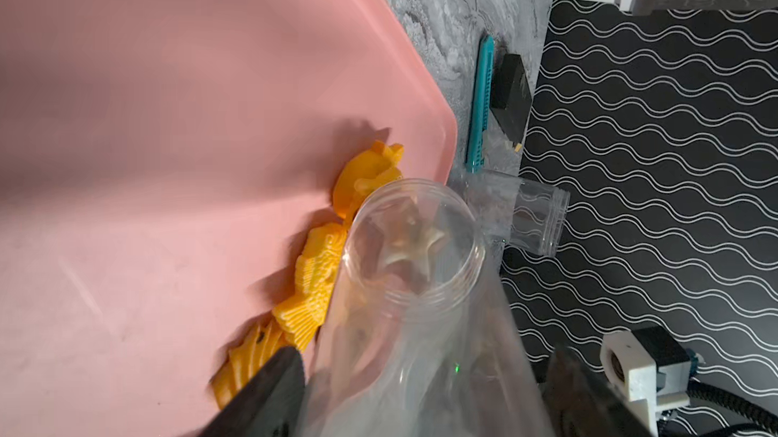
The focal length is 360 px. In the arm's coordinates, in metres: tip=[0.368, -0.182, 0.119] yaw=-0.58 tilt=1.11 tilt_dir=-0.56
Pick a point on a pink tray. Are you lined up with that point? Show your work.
Pink tray: pixel (143, 83)
Where the gripper would land if lowered vertically: (190, 255)
Error right in the picture: about 0.002 m
Error up in the picture: about 0.060 m
Picture right, in the arm's axes = (cos(yaw), sin(yaw)) = (cos(-0.58), sin(-0.58)) = (0.836, -0.548)
Picture up, in the arm's axes = (-sin(yaw), cos(yaw)) = (0.548, 0.836)
Move = error right * picture right + error up * picture up = 0.002 * (0.836, -0.548) + 0.060 * (0.548, 0.836) = (0.035, 0.049) m
New position = tip + move = (0.368, -0.182) + (0.035, 0.049) = (0.403, -0.133) m
Length of the move = sqrt(0.035^2 + 0.049^2) = 0.060 m
Lined up (within 0.02 m)? 0.060 >= 0.02, so no
